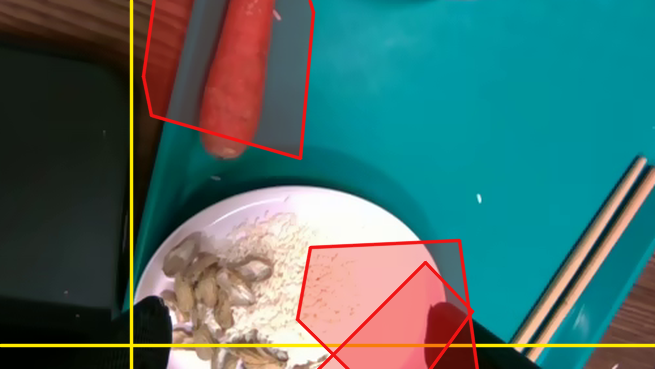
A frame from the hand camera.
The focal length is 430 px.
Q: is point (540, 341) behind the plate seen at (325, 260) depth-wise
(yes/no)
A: yes
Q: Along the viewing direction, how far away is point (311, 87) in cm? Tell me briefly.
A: Depth: 22.7 cm.
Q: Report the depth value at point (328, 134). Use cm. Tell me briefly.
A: Depth: 23.7 cm.
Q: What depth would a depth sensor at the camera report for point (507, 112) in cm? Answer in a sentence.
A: It's about 24.7 cm away.
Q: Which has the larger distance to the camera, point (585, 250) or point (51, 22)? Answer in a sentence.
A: I'd go with point (585, 250).
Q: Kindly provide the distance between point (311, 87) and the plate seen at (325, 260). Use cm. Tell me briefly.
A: Just about 10.1 cm.
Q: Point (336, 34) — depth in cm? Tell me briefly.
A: About 21.9 cm from the camera.
